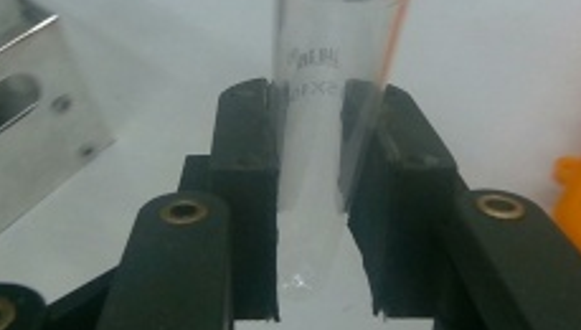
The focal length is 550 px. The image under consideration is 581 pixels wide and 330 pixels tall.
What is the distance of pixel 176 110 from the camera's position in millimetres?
267

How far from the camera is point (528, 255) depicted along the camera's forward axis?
6.7cm

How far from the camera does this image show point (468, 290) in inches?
2.74

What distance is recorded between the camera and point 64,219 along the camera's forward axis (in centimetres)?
23.4

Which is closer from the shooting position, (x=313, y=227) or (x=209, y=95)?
(x=313, y=227)

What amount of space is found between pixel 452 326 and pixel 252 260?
1.15 inches

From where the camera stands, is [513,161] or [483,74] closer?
[513,161]

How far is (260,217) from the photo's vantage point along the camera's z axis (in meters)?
0.079

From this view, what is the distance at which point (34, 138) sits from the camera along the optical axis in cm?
22.1

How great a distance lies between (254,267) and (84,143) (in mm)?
185

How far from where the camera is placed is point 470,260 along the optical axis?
2.76 inches

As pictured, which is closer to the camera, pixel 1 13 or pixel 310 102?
pixel 310 102

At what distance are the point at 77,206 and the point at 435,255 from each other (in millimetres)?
191

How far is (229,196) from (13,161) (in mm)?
174

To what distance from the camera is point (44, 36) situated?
0.201 metres

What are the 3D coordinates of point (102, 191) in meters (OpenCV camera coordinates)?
(-0.083, 0.012, 0.241)

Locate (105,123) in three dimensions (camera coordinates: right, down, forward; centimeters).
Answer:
(-8.4, -1.9, 24.7)
